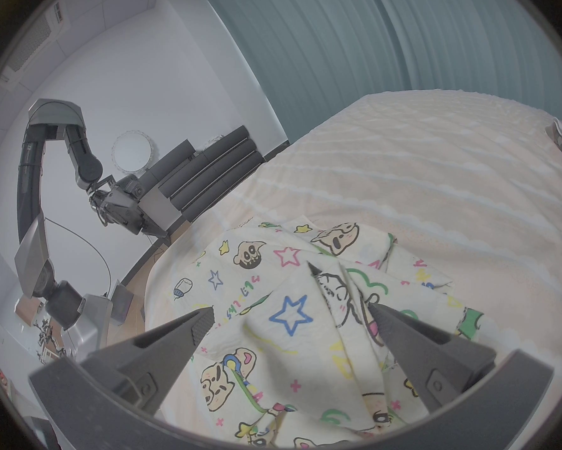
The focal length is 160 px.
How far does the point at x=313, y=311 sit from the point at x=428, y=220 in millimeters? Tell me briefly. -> Looks like 168 millimeters.
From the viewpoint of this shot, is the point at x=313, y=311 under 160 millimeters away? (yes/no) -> yes
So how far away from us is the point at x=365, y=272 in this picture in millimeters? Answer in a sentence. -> It's roughly 105 millimeters from the lens.
